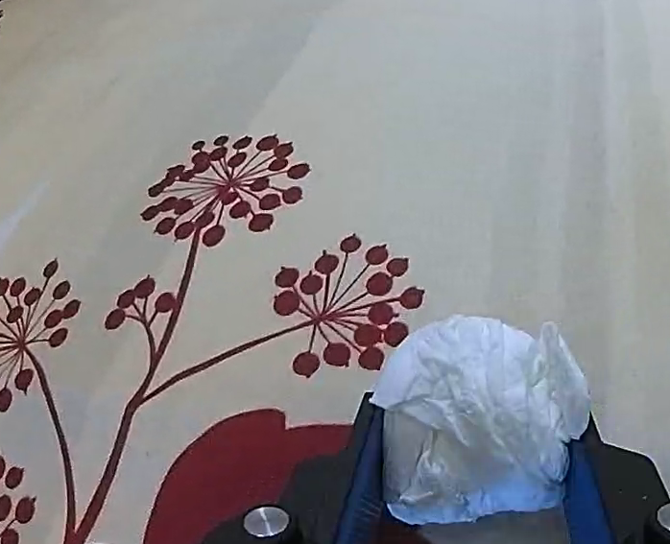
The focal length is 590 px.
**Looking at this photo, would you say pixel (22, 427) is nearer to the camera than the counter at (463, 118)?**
yes

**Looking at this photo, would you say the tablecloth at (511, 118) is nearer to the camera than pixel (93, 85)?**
yes

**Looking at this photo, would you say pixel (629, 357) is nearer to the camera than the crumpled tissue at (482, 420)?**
no

